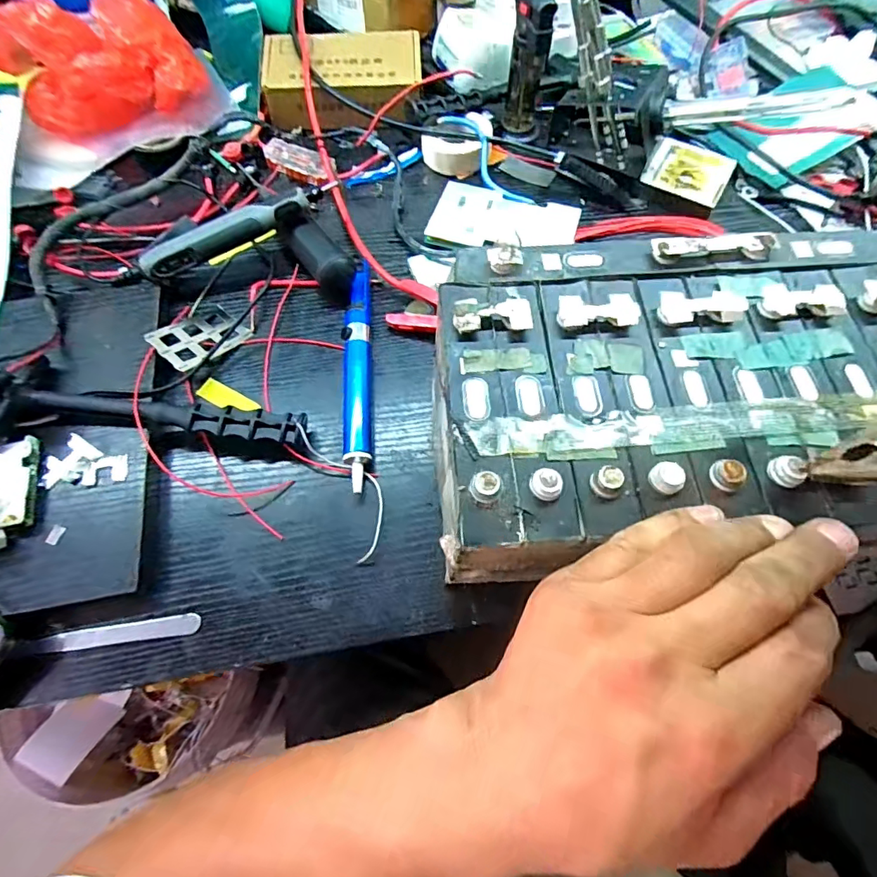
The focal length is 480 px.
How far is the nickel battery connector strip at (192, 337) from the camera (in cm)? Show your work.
Endpoints: (166, 361), (248, 320)
Physical span ≈ 7.1 cm
Span in the image = √((248 − 166)² + (361 − 320)²) = 92 px
Depth = focal length × physical span / span in the image = 480 × 7.1 / 92 = 37.0 cm
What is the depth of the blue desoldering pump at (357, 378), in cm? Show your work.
Endpoints: (357, 267), (357, 495)
Physical span ≈ 16.8 cm
Span in the image = 495 − 267 = 228 px
Depth = focal length × physical span / span in the image = 480 × 16.8 / 228 = 35.4 cm
